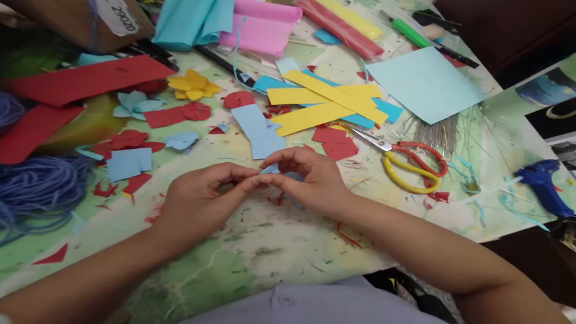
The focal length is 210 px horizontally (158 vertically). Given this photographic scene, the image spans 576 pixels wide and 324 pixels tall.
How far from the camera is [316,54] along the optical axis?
396mm

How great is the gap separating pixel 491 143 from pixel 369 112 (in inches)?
10.38

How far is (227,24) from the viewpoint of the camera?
350 mm

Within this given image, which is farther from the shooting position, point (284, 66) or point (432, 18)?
point (432, 18)

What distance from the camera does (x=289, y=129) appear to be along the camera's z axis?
0.328 metres

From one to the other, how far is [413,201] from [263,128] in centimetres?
26.9

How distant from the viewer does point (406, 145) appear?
32.4cm

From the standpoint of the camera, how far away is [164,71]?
0.331m

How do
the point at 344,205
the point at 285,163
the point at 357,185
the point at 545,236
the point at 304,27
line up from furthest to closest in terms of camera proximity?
the point at 545,236
the point at 304,27
the point at 357,185
the point at 285,163
the point at 344,205

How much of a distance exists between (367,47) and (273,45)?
19.6cm

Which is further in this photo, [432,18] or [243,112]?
[432,18]

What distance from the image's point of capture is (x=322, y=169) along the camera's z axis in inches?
8.96

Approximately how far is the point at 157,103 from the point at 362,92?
328 millimetres

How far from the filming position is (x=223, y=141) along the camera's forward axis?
325mm

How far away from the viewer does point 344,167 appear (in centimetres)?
31.6

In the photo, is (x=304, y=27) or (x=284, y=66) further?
(x=304, y=27)

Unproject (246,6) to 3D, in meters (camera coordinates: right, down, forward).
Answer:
(-0.080, -0.383, 0.362)

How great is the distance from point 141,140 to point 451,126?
1.666 feet

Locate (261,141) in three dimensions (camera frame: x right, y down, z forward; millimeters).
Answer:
(-37, -40, 321)

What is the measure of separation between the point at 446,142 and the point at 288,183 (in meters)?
0.309

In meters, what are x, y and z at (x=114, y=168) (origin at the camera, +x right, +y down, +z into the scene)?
(-0.205, 0.007, 0.306)

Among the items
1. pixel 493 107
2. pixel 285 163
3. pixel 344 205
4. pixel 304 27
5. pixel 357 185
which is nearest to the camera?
pixel 344 205

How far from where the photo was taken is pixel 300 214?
0.294 metres
